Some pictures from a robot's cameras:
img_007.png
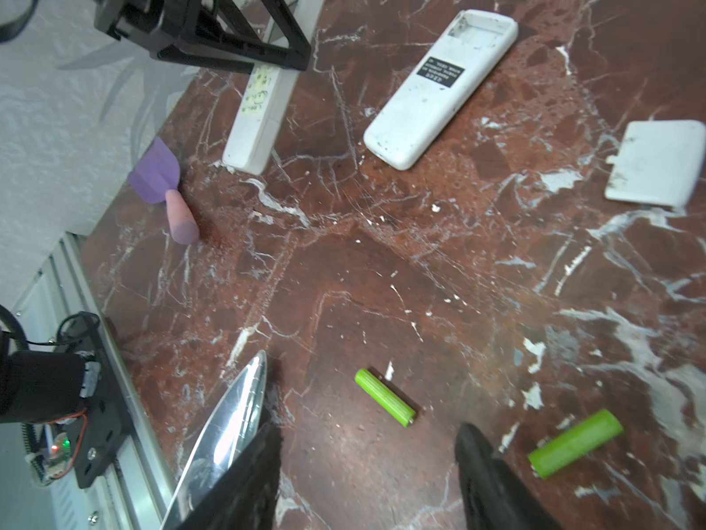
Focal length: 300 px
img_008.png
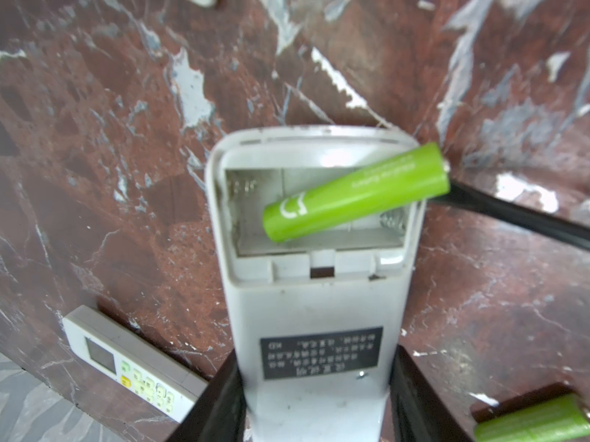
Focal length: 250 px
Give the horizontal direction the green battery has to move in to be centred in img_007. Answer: left
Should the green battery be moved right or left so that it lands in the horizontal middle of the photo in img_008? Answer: left
